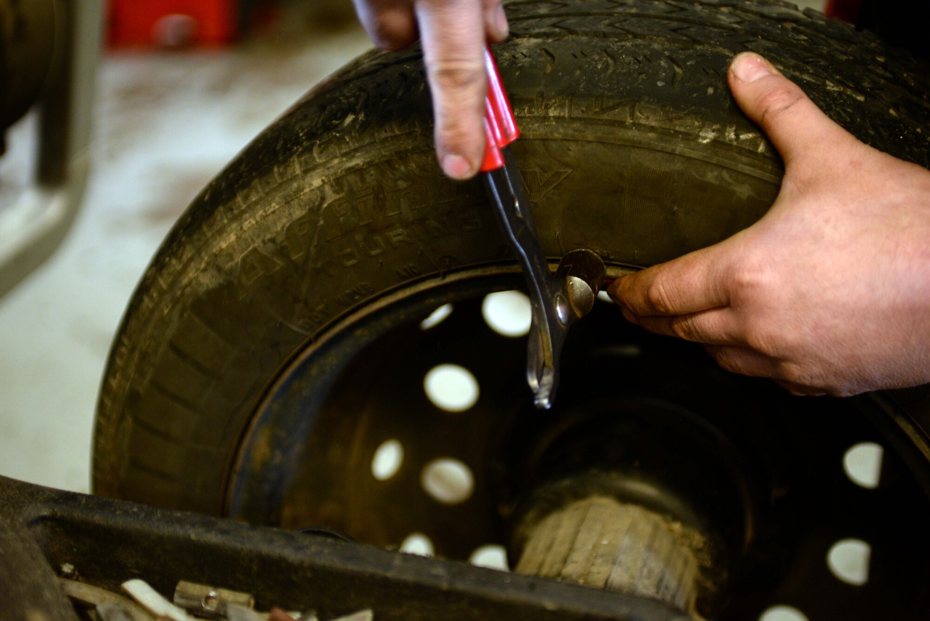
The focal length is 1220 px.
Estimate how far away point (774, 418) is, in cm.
68.8
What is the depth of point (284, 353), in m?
0.644
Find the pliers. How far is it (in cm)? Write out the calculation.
Position in the image: (528, 249)
Endpoints: (486, 51), (550, 405)
Apparent size = √((550 − 486)² + (405 − 51)²) = 360 px
Real size ≈ 17.0 cm
Distance = focal length × real size / apparent size = 1220 × 17.0 / 360 = 57.6 cm
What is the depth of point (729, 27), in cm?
60.7
